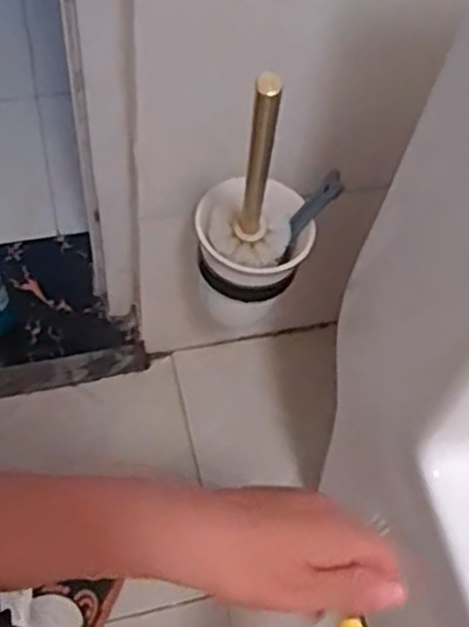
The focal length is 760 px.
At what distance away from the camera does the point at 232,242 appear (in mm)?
643

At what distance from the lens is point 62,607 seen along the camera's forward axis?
73.1 centimetres

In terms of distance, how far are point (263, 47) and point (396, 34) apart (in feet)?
0.348

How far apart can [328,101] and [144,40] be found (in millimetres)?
166

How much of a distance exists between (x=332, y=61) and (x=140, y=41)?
0.508 feet

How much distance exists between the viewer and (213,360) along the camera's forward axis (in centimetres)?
95.4

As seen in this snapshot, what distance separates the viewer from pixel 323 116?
64.4 cm

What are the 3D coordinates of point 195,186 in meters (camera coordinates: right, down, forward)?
(-0.036, -0.119, 0.700)

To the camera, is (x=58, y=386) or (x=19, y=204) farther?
(x=19, y=204)

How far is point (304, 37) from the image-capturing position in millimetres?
575

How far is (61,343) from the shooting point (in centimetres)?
89.7

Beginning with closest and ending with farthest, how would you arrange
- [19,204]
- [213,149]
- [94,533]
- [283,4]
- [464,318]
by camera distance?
[94,533] < [464,318] < [283,4] < [213,149] < [19,204]

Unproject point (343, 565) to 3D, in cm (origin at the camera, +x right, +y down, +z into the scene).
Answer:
(5.2, 11.9, 36.7)

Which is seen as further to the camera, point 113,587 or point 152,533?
point 113,587

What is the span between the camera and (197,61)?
58.2cm

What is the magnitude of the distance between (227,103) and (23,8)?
1.061 m

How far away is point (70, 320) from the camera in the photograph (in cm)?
91.2

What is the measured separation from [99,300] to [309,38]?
1.502 ft

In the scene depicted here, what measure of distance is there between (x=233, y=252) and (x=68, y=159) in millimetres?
531

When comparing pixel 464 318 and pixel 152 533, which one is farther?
pixel 464 318

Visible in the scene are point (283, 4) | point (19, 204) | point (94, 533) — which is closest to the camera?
point (94, 533)

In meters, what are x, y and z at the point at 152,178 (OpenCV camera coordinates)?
(-0.074, -0.124, 0.683)

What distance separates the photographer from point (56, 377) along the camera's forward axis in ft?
2.984
